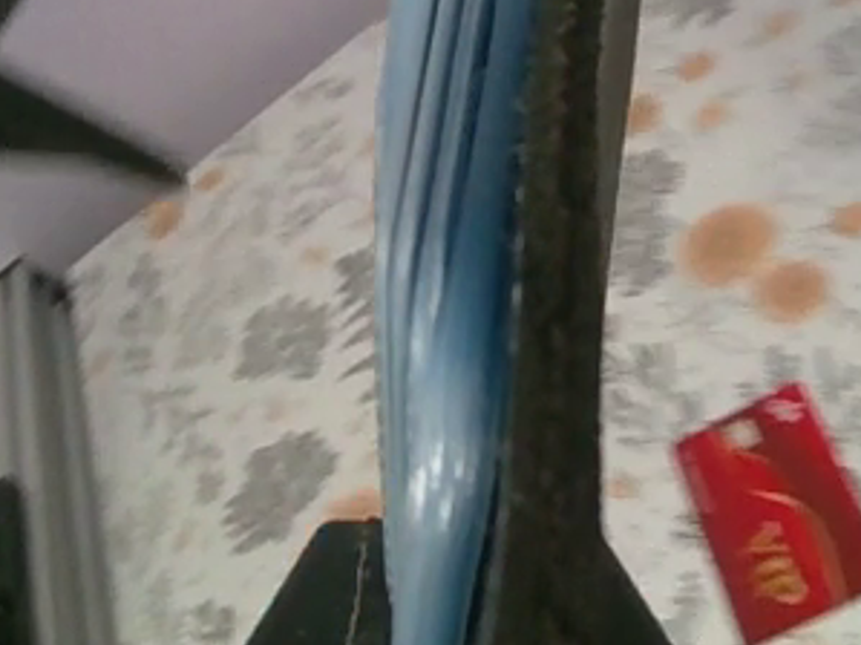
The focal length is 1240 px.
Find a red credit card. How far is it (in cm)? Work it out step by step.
Position in the image: (787, 528)
Opposite edges: (708, 546), (848, 479)
Apparent size = sqrt((848 - 708)^2 + (546 - 479)^2) = 155 px
Physical size ≈ 5.2 cm
Distance from the camera = focal length * physical size / apparent size = 1240 * 5.2 / 155 = 41.6 cm
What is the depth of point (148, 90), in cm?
81.5
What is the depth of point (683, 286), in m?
0.505
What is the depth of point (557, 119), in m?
0.075
